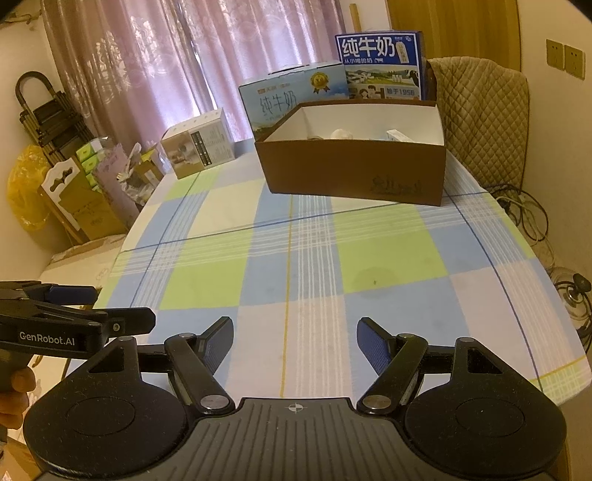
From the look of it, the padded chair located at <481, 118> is 67.4 centimeters from the camera.
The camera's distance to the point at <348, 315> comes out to 33.8 centimeters.
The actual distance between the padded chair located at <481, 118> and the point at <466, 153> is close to 13.7 centimeters.
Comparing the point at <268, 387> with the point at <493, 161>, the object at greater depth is the point at <493, 161>.
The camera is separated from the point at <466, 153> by 75.7 centimeters.
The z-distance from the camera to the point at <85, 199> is 104.2 centimeters.
